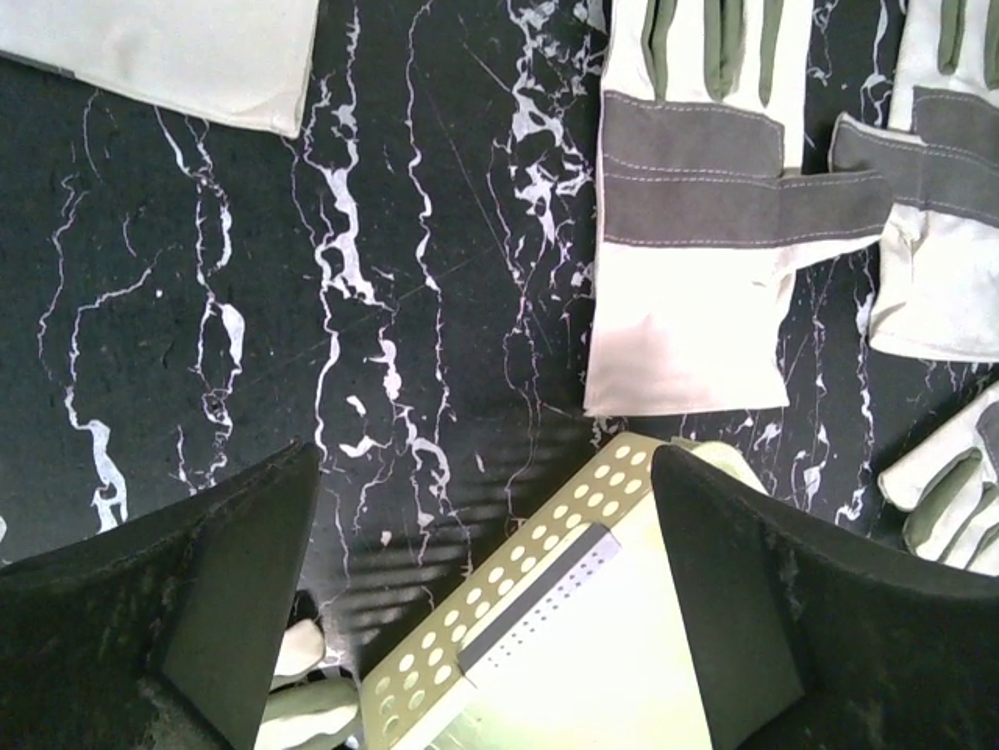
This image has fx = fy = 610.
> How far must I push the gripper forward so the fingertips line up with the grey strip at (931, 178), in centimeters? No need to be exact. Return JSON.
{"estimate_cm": 25}
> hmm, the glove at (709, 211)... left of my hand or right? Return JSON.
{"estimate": "right"}
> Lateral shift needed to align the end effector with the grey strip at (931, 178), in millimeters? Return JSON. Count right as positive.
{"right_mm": 270}
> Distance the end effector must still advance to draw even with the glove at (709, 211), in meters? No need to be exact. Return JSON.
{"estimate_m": 0.19}
